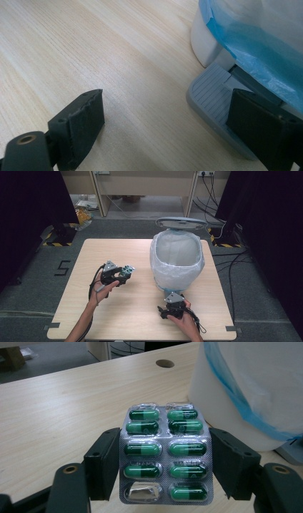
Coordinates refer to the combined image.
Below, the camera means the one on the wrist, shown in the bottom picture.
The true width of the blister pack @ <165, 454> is 5 centimetres.
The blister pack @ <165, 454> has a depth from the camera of 9 centimetres.
